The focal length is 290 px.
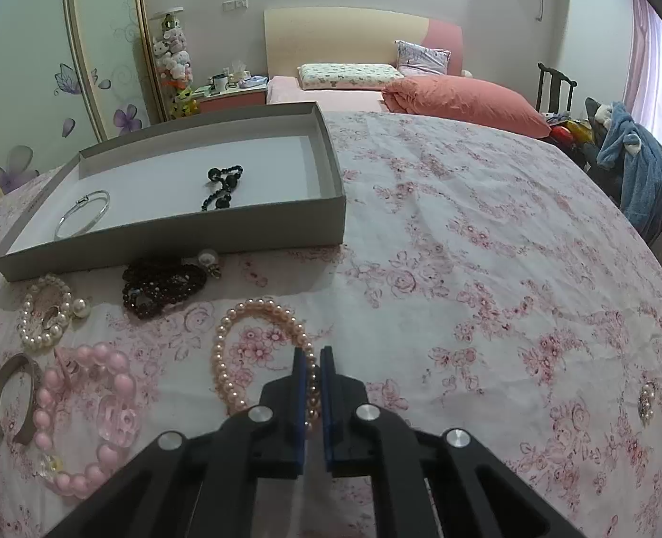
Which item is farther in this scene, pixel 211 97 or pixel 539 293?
pixel 211 97

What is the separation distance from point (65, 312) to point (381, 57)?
7.547ft

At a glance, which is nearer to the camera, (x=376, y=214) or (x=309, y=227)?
(x=309, y=227)

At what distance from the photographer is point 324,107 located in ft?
4.149

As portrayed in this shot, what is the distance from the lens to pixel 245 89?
1.575m

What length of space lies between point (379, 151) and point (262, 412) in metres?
0.265

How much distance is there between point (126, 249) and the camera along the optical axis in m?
0.152

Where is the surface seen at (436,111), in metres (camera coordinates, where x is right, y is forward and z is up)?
(0.413, 0.956, 0.609)

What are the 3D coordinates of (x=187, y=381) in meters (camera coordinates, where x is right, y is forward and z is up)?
(-0.067, 0.117, -0.052)

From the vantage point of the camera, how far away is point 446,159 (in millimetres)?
275

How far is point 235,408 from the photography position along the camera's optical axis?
0.110 metres

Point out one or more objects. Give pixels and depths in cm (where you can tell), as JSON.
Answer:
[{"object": "peach pearl bracelet", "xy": [238, 337]}, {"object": "dark red bead bracelet", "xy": [162, 285]}, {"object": "cream pearl bracelet", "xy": [46, 318]}, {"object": "pink bead bracelet", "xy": [91, 413]}, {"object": "tray", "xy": [172, 237], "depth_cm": 15.3}, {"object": "silver cuff", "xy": [13, 399]}]

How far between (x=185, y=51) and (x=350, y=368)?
2.300m

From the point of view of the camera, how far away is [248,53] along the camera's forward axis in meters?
1.630

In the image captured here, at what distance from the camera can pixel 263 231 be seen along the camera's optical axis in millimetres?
161

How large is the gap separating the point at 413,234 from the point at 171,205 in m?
0.188

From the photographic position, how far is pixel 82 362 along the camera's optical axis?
0.109 metres

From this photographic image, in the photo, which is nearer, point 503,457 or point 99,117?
point 503,457
